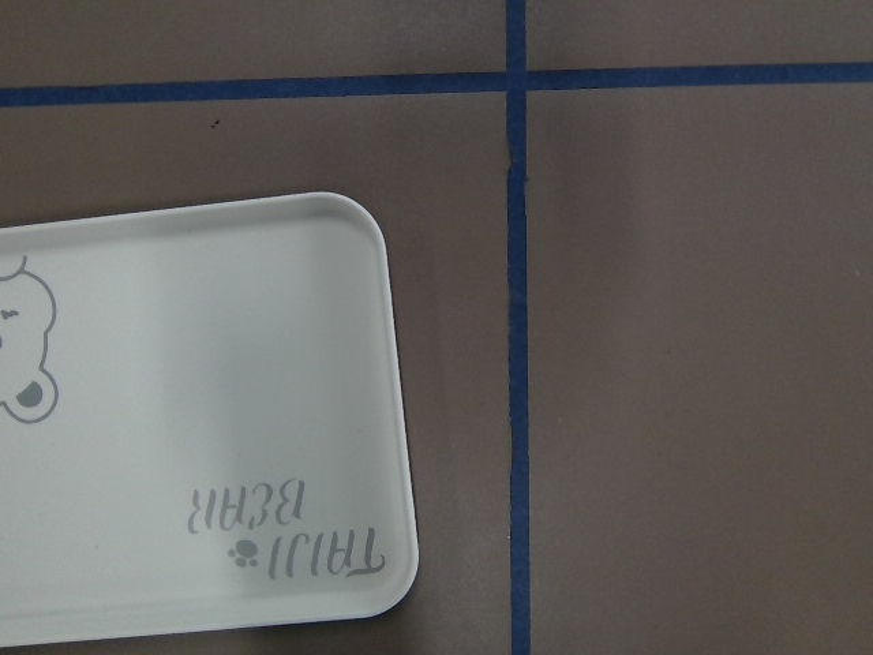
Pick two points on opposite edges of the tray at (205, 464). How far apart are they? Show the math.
Real span ≈ 22.3 cm
Opposite edges: (178, 209), (211, 628)
Span in pixels = √((211 − 178)² + (628 − 209)²) = 420 px
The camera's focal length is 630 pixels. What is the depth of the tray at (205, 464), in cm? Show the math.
Depth = focal length × real span ÷ span in pixels = 630 × 22.3 ÷ 420 = 33.5 cm
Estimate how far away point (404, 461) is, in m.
0.332
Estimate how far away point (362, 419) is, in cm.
33.4
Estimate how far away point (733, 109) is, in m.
0.325
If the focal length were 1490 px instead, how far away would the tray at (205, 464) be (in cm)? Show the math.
Depth = focal length × real span ÷ span in pixels = 1490 × 22.3 ÷ 420 = 79.1 cm
